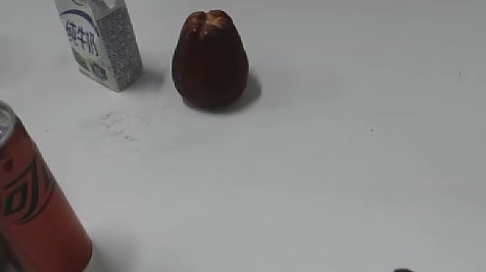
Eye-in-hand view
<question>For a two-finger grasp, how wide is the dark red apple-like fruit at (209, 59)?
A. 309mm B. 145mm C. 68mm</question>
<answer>C</answer>
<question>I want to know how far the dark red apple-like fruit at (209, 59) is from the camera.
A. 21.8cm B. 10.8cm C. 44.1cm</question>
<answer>C</answer>
